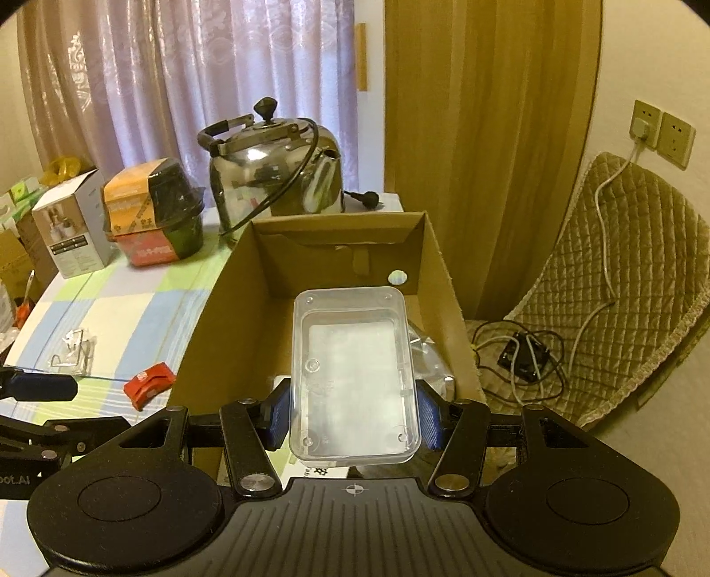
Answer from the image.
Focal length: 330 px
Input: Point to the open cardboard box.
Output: (204, 337)
